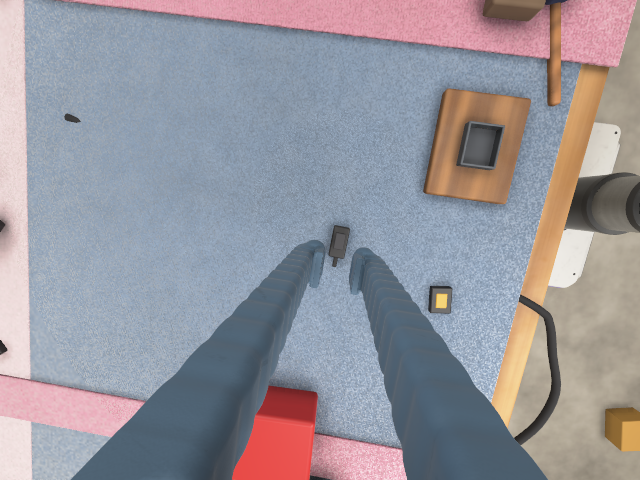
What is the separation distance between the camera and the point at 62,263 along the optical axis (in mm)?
538

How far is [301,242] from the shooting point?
50.1 cm

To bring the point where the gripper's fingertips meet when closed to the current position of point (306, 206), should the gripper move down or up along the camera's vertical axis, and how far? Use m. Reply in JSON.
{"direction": "up", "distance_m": 0.090}

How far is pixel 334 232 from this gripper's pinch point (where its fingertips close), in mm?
187

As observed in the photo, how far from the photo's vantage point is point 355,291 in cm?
27.0

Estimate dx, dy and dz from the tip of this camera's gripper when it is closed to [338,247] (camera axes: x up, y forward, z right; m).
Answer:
(0.016, 0.177, 0.014)

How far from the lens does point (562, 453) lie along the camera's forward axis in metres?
1.301

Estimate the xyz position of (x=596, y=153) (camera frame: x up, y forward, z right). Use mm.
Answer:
(286, 890, 914)

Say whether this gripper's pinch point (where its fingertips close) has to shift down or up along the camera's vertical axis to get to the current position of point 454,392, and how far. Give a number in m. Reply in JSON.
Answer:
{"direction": "down", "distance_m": 0.019}

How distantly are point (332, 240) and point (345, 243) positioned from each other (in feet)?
0.079

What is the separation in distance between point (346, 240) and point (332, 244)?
0.026 metres

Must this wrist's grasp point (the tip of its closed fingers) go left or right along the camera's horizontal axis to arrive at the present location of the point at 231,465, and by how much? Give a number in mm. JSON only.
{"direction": "left", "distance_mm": 43}

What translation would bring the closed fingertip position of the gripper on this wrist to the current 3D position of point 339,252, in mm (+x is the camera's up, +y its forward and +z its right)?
(6, 187, 16)

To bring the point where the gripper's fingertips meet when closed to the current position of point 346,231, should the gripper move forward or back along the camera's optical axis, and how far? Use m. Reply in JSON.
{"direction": "forward", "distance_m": 0.180}

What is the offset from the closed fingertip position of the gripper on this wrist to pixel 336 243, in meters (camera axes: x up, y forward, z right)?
(0.023, 0.177, 0.010)

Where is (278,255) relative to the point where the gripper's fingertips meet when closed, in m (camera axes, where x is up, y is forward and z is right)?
(0.000, 0.206, -0.097)

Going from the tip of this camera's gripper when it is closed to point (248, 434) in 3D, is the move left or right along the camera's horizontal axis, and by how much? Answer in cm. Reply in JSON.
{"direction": "left", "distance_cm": 4.2}

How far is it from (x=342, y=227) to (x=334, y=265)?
72 mm

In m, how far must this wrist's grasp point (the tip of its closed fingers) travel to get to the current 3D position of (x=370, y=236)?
0.206

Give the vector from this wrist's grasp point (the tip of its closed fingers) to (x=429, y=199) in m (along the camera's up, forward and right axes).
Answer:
(0.100, 0.174, 0.174)
